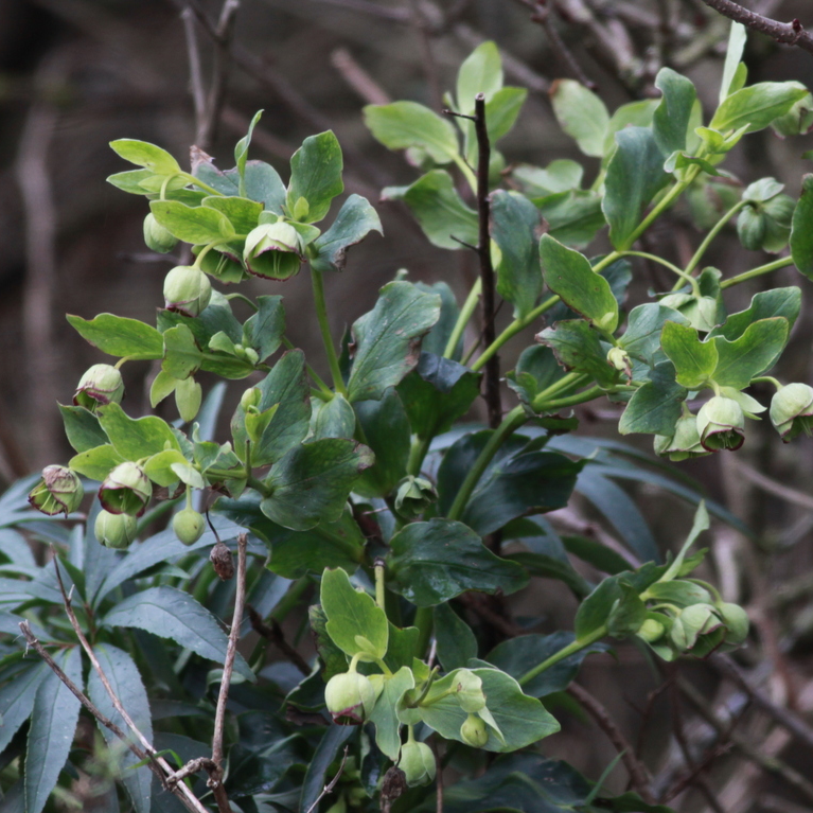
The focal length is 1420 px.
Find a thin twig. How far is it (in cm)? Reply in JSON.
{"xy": [487, 265], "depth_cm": 49.1}
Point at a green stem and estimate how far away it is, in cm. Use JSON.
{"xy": [325, 330], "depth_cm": 47.1}
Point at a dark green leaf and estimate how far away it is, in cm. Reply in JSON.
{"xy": [137, 712], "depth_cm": 46.5}
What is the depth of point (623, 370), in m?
0.438
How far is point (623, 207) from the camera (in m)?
0.487
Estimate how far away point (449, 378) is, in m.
0.480
